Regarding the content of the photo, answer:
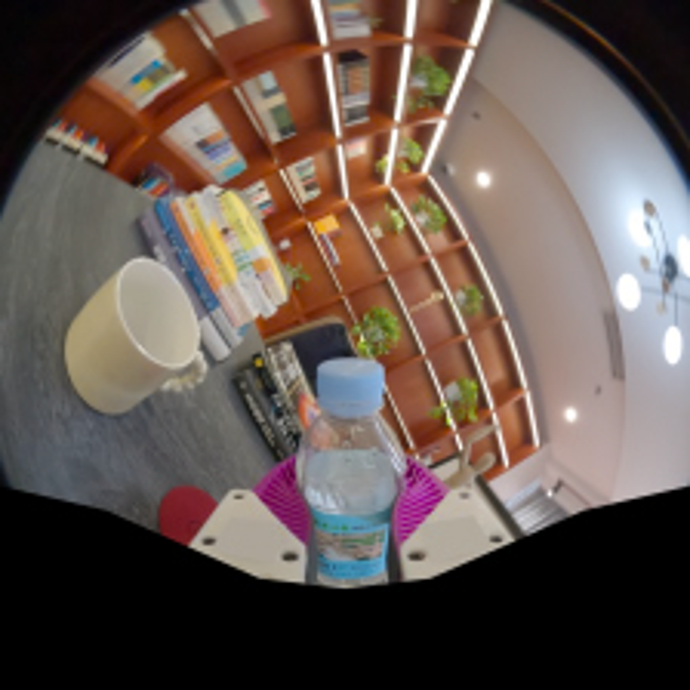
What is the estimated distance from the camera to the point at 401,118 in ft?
4.182

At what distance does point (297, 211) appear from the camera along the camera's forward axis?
227.0 centimetres

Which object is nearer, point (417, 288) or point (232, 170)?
point (232, 170)

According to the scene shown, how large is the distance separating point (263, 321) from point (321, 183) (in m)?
1.400

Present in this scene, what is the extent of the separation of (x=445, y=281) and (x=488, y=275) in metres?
0.461

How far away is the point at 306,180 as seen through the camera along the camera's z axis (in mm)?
1829

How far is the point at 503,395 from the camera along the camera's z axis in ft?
7.941

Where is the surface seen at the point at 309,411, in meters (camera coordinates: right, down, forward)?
(-0.067, 0.122, 0.472)

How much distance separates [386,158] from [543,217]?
132.4cm

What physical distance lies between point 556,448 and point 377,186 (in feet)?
11.084

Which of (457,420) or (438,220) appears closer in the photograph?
(438,220)

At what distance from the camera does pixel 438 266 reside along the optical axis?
2.279 m

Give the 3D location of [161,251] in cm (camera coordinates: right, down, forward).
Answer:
(-22.6, -11.3, 25.6)

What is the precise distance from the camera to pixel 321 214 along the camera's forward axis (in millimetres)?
2262

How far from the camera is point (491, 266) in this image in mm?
2211

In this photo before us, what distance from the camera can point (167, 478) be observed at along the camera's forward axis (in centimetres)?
16.5

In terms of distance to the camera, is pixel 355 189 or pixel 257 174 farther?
pixel 355 189

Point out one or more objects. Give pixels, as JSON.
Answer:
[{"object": "mug", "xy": [133, 334]}, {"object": "bottle", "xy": [352, 463]}]
